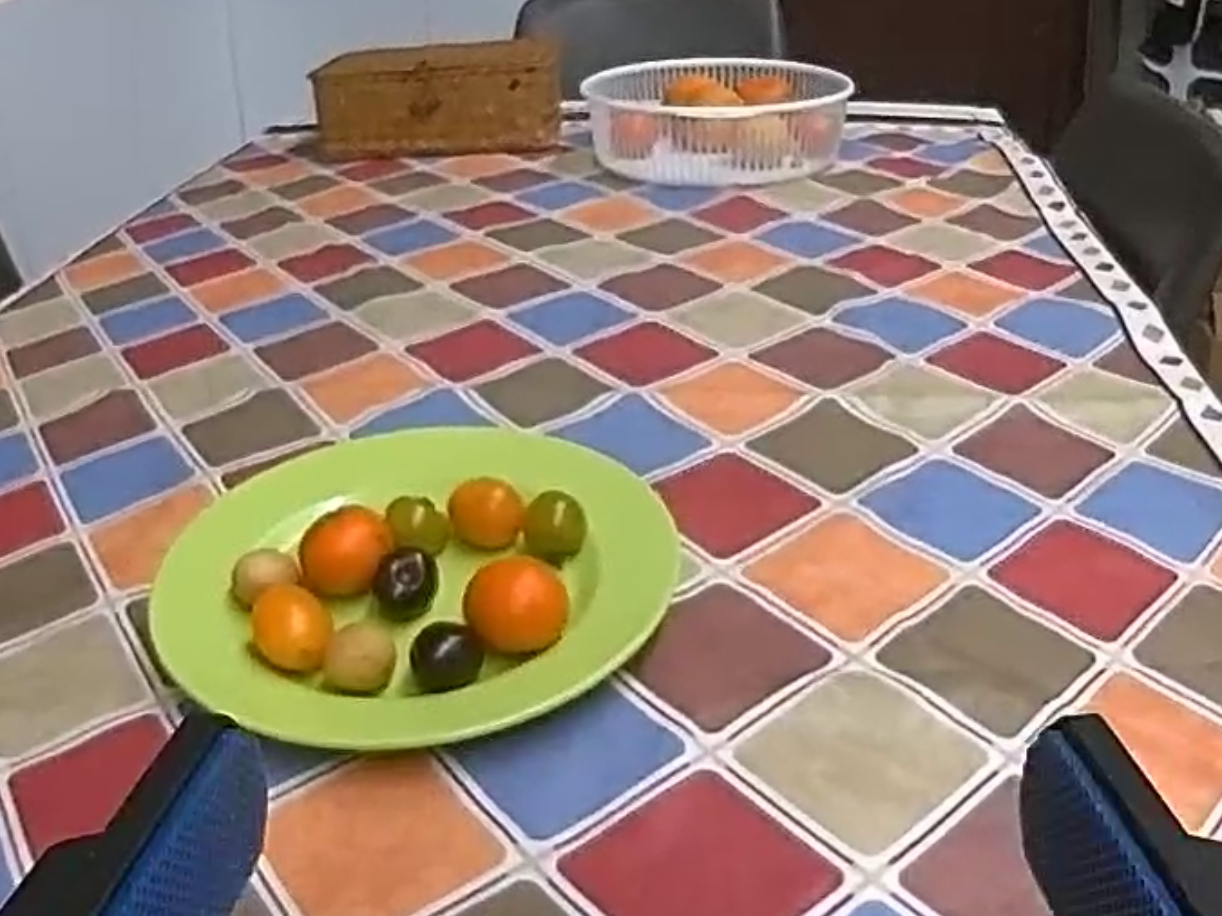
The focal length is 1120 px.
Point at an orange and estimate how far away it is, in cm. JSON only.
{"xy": [511, 598], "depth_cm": 40.2}
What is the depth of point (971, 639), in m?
0.421
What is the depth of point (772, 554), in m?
0.480
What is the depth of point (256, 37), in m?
2.122
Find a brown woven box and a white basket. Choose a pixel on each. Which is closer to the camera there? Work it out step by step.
Brown woven box: at (379, 98), depth ≈ 110.6 cm
White basket: at (641, 140), depth ≈ 98.5 cm
Comparison: 98.5 < 110.6
Answer: white basket
